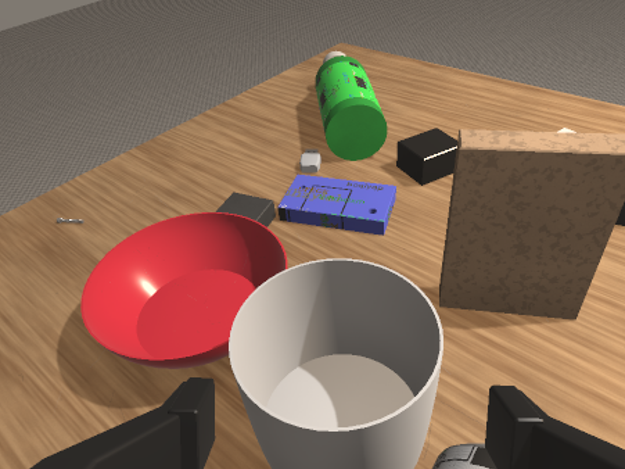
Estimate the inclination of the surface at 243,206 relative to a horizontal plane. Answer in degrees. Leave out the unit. 0
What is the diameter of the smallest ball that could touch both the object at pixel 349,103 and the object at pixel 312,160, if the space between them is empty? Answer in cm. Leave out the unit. 1
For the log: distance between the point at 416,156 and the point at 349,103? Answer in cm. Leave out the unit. 8
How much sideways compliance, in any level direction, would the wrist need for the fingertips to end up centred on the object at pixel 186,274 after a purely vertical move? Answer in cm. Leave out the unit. 17
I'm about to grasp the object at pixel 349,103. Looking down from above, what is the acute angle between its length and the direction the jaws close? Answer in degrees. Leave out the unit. 84
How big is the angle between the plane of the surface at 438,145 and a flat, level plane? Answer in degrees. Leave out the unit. 1
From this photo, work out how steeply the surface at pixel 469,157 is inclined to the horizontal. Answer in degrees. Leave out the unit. 90
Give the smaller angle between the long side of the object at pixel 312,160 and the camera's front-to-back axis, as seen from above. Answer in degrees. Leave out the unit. 8
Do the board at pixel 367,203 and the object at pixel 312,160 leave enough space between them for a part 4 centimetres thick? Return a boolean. False
